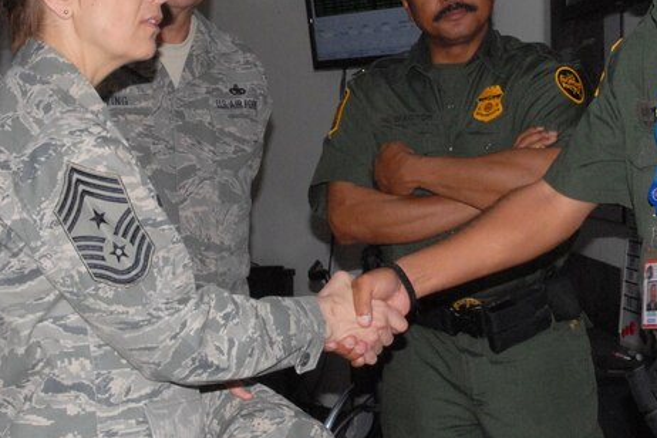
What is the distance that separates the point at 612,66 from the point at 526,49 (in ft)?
2.54

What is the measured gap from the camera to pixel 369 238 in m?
2.49

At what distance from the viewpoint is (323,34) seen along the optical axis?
19.7 feet

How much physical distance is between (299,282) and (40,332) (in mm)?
4850

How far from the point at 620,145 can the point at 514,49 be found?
86 cm

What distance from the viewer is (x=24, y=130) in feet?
4.67

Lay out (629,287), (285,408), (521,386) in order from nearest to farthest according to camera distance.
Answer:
(285,408) < (521,386) < (629,287)

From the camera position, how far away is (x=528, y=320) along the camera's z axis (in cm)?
234

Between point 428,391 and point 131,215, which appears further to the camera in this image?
point 428,391

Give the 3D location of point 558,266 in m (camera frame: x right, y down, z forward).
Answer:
(0.51, 0.11, 2.44)

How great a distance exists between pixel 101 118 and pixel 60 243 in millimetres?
177

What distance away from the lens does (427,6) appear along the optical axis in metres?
2.54

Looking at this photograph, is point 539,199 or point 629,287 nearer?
point 539,199

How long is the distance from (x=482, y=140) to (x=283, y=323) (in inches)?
41.7

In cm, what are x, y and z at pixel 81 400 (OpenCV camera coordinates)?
(-31, 23, 144)

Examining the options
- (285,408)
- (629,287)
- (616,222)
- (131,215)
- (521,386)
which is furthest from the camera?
(616,222)

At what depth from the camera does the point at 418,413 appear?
2436 mm

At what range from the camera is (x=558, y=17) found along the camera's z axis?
452 centimetres

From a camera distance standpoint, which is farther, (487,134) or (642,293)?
(487,134)

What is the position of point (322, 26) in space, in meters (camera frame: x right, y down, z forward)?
(-0.03, -1.04, 6.01)

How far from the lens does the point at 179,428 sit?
4.99 ft

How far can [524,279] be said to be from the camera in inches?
94.6

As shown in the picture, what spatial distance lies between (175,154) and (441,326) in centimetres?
71
